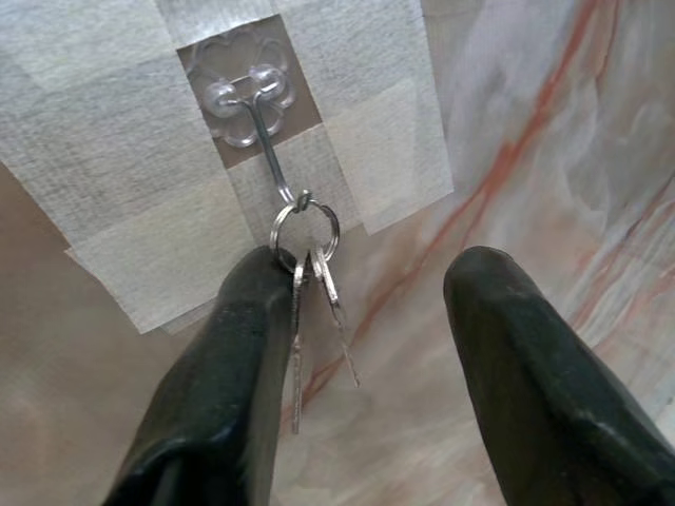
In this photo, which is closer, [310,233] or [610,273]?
[310,233]

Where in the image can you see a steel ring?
(336, 231)

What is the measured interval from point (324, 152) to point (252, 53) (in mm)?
30

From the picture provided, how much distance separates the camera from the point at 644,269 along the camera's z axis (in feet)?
1.04

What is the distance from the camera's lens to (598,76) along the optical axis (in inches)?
6.28

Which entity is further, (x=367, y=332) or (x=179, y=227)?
(x=367, y=332)

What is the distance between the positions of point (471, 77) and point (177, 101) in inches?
3.31

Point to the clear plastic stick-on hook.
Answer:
[251, 94]

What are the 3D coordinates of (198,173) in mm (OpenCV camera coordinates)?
(-33, -18, 96)

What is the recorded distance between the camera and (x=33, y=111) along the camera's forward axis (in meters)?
0.07

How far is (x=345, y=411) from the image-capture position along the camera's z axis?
0.18 m

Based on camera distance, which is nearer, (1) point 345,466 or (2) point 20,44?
(2) point 20,44

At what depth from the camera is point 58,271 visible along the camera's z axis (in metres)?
0.09

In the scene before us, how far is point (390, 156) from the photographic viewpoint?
0.12 meters

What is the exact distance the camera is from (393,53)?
4.19 inches

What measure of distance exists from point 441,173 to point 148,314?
9.7cm

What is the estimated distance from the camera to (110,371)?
0.11m

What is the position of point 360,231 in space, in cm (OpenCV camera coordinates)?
(0.4, -0.6, 13.2)

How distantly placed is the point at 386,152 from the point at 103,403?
10.5 cm
